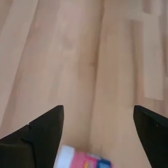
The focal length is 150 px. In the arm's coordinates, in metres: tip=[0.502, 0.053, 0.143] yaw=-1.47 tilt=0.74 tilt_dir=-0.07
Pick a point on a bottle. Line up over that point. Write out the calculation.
Bottle: pixel (81, 160)
Where the gripper would land: (79, 128)
Error right in the picture ≈ 0.001 m
Error up in the picture ≈ -0.043 m
Picture right, in the arm's axes = (cos(yaw), sin(yaw)) = (cos(-1.47), sin(-1.47)) = (0.101, -0.995)
Picture up, in the arm's axes = (-sin(yaw), cos(yaw)) = (0.995, 0.101)
Move = error right * picture right + error up * picture up = 0.001 * (0.101, -0.995) + (-0.043) * (0.995, 0.101) = (-0.043, -0.005) m
Target = tip + move = (0.502, 0.053) + (-0.043, -0.005) = (0.459, 0.048) m
Distance to move = sqrt((-0.043)^2 + (-0.005)^2) = 0.043 m
Lined up before the move (within 0.02 m)? 0.043 >= 0.02, so no
